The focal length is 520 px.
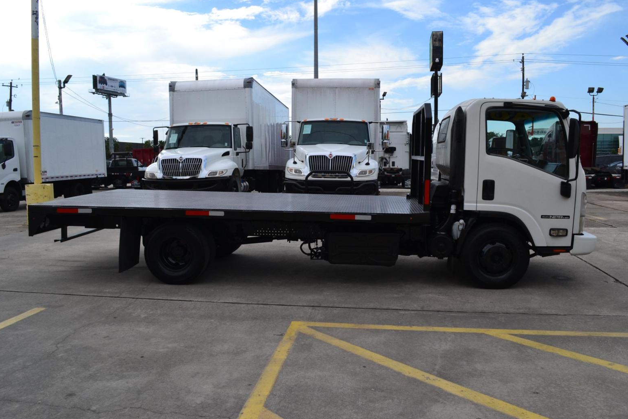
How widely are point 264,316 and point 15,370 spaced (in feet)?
7.92

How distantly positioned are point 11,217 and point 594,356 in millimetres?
16347

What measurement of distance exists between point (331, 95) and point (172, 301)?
368 inches

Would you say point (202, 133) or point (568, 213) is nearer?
point (568, 213)

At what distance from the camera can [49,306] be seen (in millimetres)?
6182

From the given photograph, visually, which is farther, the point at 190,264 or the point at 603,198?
the point at 603,198

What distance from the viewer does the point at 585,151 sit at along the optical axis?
22.8 ft

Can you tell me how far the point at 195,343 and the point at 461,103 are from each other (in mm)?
4521

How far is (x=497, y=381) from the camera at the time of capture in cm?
410

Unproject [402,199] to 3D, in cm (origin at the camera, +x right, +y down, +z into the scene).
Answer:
(144, -17, 835)

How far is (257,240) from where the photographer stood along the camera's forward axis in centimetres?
751

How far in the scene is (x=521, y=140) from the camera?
256 inches

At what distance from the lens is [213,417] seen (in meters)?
3.54

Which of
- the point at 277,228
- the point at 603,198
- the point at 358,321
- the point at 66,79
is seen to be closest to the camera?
the point at 358,321

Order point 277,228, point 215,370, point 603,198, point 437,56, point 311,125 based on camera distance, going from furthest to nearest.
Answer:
1. point 603,198
2. point 311,125
3. point 437,56
4. point 277,228
5. point 215,370

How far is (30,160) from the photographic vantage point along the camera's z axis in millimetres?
17941

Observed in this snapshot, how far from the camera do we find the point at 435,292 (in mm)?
6721

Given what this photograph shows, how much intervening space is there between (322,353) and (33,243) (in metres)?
8.44

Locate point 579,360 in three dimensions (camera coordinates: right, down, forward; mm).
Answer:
(2343, 1332, 4517)

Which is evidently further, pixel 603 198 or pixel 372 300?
pixel 603 198

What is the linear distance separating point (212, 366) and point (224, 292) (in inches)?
96.2

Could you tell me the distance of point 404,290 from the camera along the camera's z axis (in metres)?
6.85

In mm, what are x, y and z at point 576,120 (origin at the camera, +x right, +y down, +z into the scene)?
(3140, -1060, 6128)
